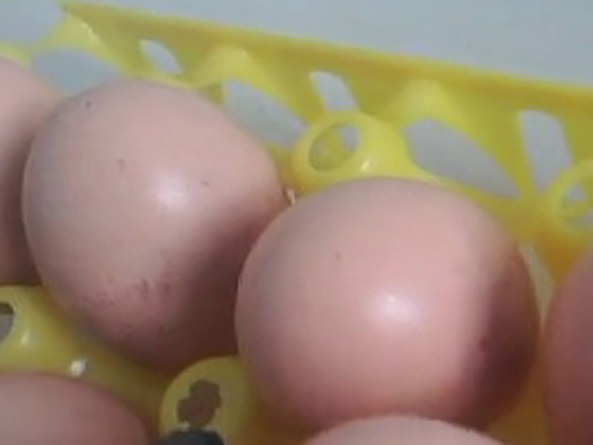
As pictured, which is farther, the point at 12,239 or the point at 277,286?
the point at 12,239

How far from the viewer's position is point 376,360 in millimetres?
147

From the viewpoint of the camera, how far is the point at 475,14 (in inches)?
9.91

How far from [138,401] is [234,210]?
0.122 feet

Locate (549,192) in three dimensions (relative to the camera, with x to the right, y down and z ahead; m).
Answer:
(0.039, -0.005, 0.168)

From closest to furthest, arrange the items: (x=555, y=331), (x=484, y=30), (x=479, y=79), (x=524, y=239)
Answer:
(x=555, y=331)
(x=524, y=239)
(x=479, y=79)
(x=484, y=30)

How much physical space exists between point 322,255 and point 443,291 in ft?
0.06

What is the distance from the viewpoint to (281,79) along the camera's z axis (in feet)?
0.76

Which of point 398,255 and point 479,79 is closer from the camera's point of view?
point 398,255

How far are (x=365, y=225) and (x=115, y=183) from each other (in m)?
0.04

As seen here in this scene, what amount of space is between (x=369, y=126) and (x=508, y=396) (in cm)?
5.6

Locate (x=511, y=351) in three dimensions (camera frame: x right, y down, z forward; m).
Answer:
(0.030, 0.018, 0.153)

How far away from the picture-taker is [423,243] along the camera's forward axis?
150mm

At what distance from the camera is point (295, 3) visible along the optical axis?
27.8 centimetres

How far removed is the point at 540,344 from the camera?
0.476ft

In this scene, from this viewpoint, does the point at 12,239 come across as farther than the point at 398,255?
Yes

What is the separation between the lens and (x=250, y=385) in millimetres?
173

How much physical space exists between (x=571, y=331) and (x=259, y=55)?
0.12 metres

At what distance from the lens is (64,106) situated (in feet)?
0.60

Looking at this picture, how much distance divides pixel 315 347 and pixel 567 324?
0.03 meters

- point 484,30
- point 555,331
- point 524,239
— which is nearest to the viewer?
point 555,331

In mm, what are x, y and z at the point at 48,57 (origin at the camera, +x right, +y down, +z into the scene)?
(-56, -38, 262)

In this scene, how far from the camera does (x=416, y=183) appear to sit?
0.531 feet
